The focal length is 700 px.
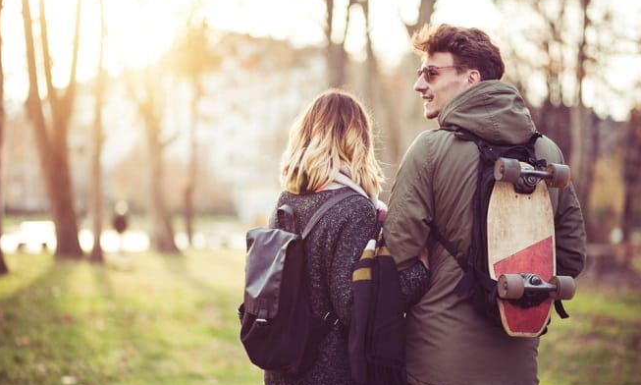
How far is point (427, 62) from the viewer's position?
3.00 m

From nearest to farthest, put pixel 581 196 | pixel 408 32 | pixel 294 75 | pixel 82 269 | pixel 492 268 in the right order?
pixel 492 268 < pixel 408 32 < pixel 82 269 < pixel 581 196 < pixel 294 75

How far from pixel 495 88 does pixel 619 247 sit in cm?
1926

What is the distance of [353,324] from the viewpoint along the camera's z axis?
2724 millimetres

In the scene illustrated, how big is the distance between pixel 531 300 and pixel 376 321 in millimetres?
587

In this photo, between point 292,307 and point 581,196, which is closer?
point 292,307

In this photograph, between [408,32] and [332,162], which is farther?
[408,32]

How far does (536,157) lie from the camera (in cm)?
278

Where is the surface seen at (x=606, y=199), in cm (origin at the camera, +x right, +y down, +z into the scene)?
(1594, 41, 3888)

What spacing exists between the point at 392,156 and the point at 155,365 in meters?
12.5

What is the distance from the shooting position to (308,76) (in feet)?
89.9

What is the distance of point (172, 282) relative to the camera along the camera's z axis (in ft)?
47.2

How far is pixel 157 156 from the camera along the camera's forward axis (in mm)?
22560

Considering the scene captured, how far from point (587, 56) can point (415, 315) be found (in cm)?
1713

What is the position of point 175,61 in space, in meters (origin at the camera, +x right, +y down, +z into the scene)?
(-4.54, -4.10, 21.89)

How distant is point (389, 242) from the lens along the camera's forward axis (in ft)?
9.11

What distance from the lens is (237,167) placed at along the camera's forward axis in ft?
180

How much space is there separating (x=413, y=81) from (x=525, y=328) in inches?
364

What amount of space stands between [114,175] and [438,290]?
49.4 m

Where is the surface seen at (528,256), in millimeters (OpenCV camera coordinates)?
(795, 246, 2663)

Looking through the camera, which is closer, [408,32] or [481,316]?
[481,316]

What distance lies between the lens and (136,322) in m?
9.59

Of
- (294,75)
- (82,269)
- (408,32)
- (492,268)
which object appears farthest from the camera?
(294,75)
